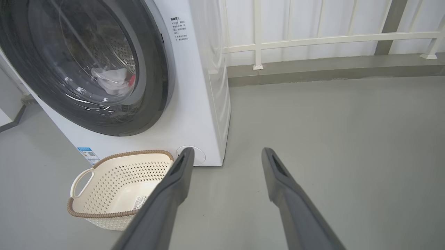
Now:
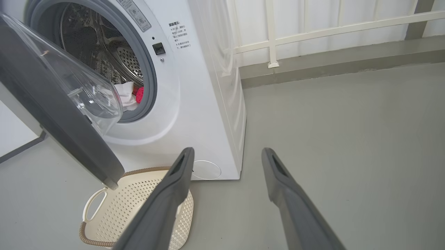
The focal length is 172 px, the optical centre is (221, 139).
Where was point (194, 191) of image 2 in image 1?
hidden
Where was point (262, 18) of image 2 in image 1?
[250, 22]
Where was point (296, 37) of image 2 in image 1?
[280, 43]
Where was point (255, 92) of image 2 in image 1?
[240, 91]
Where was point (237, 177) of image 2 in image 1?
[220, 163]
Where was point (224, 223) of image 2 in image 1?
[206, 204]
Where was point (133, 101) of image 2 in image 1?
[125, 85]
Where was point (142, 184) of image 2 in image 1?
[129, 167]
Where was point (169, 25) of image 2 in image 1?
[171, 19]
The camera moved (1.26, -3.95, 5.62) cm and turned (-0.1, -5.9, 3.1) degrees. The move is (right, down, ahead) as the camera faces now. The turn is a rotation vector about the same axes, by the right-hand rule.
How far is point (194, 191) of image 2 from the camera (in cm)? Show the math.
Match in image 1: hidden, so can't triangulate
Depth ≈ 64.0 cm
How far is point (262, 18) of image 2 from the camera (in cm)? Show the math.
Match in image 1: (250, 22)
Lens distortion: small
With the camera's turn undone = (250, 22) rotated by (0.1, 5.9, -3.1) degrees = (262, 17)
Shift in y = 17 - 18 = -1 px, too small to triangulate
Depth ≈ 108.3 cm
